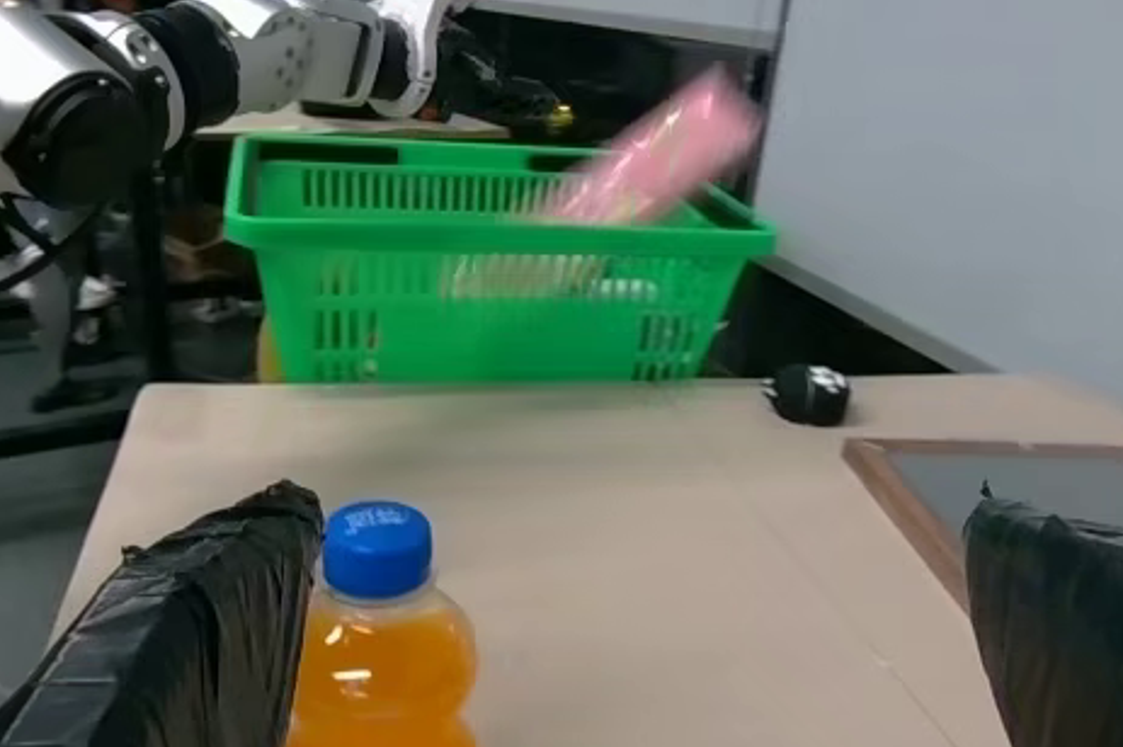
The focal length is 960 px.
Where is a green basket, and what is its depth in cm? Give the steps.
Location: (403, 272)
Opposite edges: (258, 259), (748, 259)
Size in the image = 748 - 258 = 490 px
True size: about 33.4 cm
Distance from the camera = focal length * true size / size in the image = 960 * 33.4 / 490 = 65.4 cm
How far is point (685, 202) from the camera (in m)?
0.76
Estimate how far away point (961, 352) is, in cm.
93.1
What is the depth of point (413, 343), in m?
0.66
